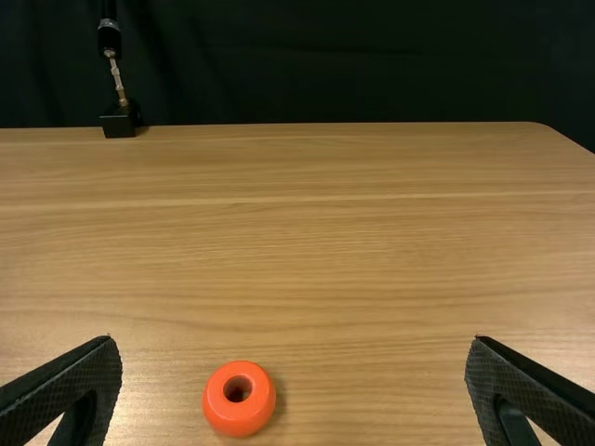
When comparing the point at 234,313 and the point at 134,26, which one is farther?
the point at 134,26

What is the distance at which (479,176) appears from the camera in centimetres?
46.3

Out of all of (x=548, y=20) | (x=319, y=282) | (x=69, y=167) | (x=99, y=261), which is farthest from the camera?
(x=548, y=20)

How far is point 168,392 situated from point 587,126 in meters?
0.85

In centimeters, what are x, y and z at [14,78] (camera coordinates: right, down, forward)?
(-51.7, -27.3, 66.6)

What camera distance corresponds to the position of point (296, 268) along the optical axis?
0.33m

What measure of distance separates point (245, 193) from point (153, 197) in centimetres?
10.7

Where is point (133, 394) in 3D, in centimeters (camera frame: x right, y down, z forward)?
(-10.3, 11.0, 23.2)

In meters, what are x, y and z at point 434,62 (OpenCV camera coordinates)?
(0.256, -0.290, 0.640)

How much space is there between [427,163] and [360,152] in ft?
0.30

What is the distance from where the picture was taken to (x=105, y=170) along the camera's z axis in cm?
47.1

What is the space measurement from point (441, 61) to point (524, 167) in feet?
0.88

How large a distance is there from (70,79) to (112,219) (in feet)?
1.46

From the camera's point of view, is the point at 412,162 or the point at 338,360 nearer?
the point at 338,360

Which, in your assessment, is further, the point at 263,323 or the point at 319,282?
the point at 319,282

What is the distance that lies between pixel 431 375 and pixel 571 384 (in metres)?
0.20

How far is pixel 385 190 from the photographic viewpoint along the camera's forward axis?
434 millimetres

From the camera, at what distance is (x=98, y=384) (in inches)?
3.34

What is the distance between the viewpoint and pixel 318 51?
63.7 centimetres

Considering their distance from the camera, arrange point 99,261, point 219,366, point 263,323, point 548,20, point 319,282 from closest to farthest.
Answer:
point 219,366
point 263,323
point 319,282
point 99,261
point 548,20

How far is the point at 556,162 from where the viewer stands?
1.625 feet

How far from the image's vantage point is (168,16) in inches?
24.20

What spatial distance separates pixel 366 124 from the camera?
0.60 metres
